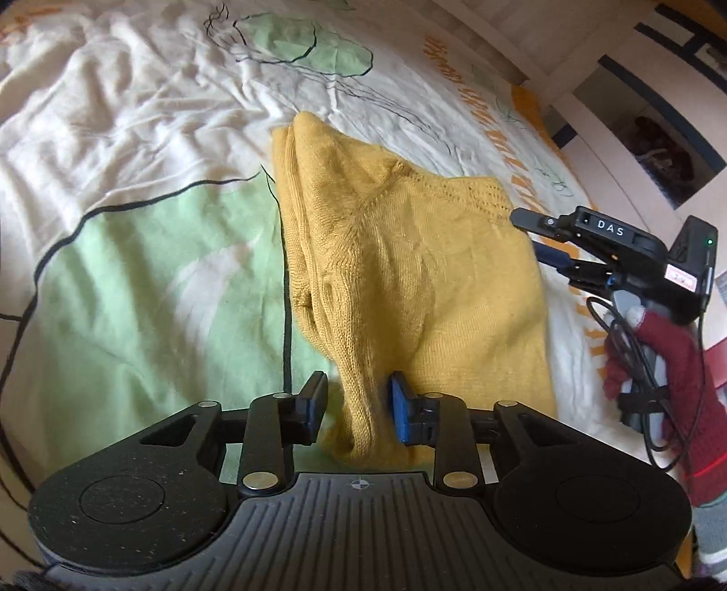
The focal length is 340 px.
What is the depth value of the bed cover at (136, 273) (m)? About 0.121 m from the camera.
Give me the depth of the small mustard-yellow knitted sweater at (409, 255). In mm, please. About 182 mm from the camera.
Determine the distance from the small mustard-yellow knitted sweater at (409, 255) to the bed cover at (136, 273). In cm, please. About 13.7 cm.
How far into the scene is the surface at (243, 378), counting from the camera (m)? About 0.131 m.
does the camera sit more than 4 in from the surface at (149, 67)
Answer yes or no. Yes
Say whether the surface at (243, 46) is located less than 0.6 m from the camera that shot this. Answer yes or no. Yes
